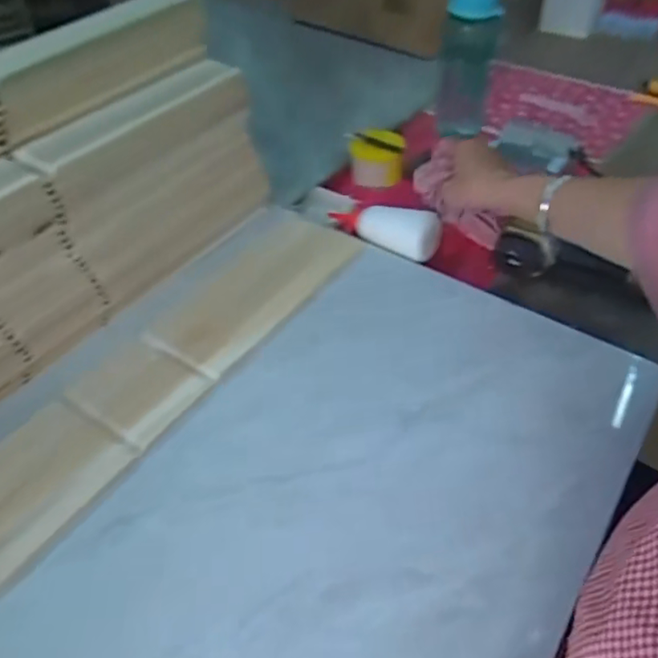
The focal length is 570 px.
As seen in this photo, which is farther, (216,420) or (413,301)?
(413,301)

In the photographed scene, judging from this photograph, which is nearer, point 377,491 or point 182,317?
point 377,491

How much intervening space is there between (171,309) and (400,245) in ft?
0.970

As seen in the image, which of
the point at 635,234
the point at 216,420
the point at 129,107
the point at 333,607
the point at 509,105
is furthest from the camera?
the point at 509,105

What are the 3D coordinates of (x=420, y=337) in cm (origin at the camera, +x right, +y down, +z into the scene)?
(10.0, 0.9, 62.9)

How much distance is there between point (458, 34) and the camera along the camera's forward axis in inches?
32.14

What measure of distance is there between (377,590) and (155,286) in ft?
1.343

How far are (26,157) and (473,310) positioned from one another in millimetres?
482

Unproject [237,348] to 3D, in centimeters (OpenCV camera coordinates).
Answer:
(-9.8, 2.1, 60.8)

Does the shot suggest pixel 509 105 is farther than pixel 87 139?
Yes

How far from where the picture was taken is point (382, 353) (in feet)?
2.006

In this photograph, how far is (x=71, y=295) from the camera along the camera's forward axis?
589 millimetres

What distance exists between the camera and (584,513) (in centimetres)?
47.9

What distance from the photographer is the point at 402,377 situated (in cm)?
58.8

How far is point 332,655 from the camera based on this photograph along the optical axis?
414 mm

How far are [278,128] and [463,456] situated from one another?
0.812m

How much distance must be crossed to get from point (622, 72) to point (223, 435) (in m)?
1.267

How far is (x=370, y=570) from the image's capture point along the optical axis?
1.490 ft

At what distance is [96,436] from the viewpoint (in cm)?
53.5

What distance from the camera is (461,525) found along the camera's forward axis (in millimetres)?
478

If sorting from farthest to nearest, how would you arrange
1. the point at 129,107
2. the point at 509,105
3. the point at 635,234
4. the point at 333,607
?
the point at 509,105, the point at 129,107, the point at 635,234, the point at 333,607

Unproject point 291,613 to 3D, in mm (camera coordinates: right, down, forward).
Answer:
(-28, 216, 434)

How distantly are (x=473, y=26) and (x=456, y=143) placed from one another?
25.1 centimetres
